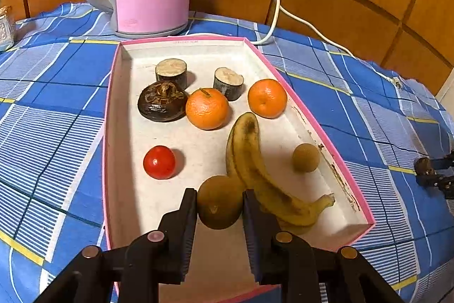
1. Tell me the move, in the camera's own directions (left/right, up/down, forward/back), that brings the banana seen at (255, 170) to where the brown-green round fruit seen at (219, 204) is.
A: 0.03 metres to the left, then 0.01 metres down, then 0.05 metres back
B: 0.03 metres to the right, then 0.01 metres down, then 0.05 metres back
A
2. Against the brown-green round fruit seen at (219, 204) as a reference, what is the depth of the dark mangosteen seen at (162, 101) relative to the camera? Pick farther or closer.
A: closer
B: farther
B
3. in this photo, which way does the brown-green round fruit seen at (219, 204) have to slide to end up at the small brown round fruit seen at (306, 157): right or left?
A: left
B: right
B
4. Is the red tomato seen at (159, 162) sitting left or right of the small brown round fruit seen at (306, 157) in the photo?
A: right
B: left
B
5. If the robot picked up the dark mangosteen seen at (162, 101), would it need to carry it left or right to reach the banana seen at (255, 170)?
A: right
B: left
A
